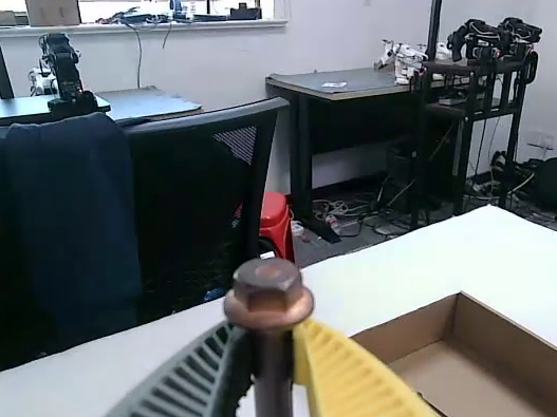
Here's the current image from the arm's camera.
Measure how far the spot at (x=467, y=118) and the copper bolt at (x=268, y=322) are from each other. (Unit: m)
about 2.38 m
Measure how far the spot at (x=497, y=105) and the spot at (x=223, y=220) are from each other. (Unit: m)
about 2.18 m
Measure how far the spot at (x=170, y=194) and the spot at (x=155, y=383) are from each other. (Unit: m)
about 0.55 m
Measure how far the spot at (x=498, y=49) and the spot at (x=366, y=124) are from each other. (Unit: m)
about 0.78 m
